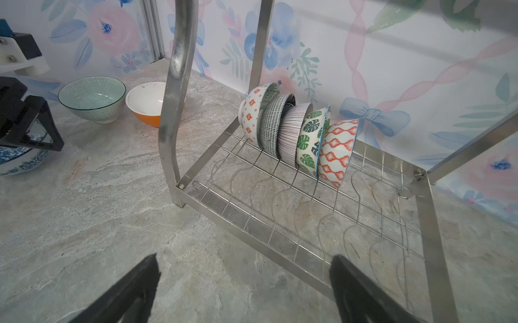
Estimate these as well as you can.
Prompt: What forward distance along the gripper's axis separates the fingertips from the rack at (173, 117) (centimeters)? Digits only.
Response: 13.4

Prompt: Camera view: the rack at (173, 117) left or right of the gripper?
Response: left

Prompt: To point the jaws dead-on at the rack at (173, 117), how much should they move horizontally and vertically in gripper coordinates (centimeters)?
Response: 7.4 to the left, then 3.9 up

